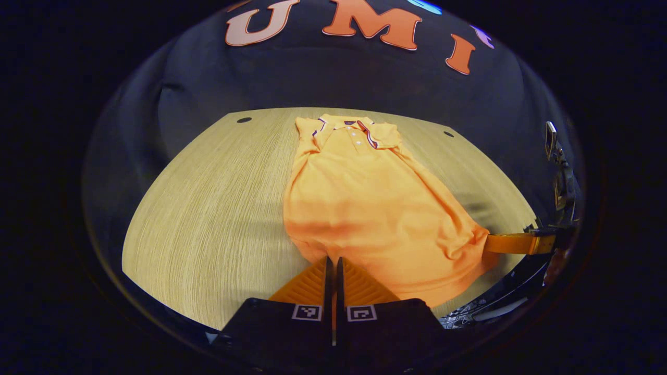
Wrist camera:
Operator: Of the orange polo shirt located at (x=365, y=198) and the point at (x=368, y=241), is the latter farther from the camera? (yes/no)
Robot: No.
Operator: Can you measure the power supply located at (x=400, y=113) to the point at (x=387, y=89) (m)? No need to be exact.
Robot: Not in this picture.
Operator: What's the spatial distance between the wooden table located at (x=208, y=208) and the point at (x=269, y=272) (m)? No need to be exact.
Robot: 0.15 m.
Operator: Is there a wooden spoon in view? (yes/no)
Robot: No.
